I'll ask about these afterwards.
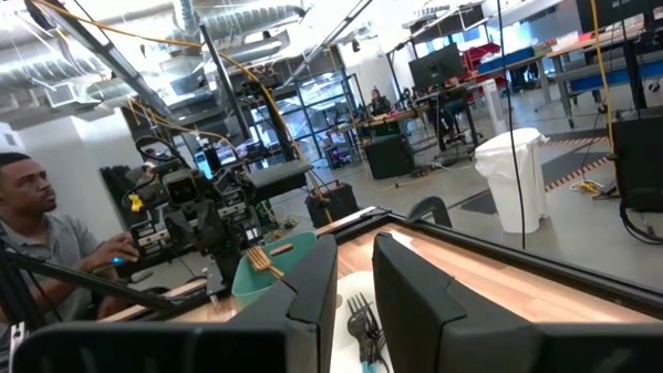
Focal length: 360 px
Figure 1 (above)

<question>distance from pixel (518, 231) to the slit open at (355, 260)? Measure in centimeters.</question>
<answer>Close to 207 centimeters.</answer>
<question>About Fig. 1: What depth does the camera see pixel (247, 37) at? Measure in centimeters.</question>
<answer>Somewhere near 531 centimeters.</answer>
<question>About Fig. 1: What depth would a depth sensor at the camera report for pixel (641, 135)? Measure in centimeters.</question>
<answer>196 centimeters from the camera.</answer>
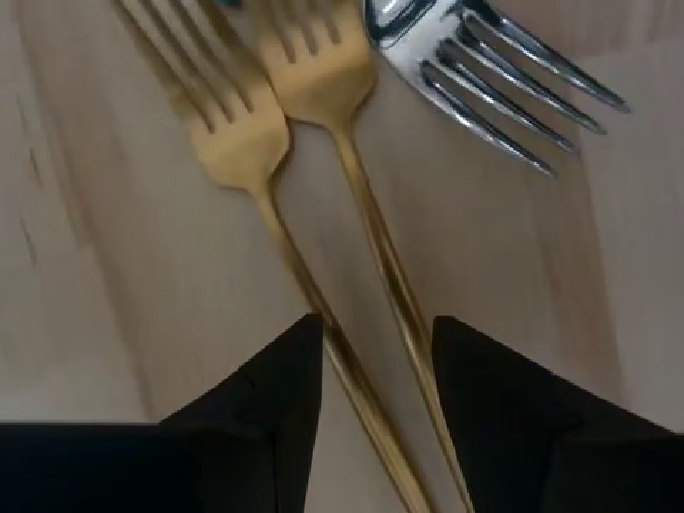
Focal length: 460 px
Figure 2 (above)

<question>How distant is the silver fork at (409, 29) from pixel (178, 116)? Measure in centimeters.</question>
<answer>Looks like 6 centimeters.</answer>
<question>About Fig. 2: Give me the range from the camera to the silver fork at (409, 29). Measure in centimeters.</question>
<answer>About 11 centimeters.</answer>
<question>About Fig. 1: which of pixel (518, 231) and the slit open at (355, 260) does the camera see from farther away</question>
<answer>My answer is pixel (518, 231).</answer>
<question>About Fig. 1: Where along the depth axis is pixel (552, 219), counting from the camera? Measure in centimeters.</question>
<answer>Somewhere near 244 centimeters.</answer>
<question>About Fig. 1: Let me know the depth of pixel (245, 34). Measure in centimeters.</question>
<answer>468 centimeters from the camera.</answer>
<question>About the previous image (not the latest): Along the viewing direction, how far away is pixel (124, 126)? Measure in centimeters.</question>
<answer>Roughly 507 centimeters.</answer>
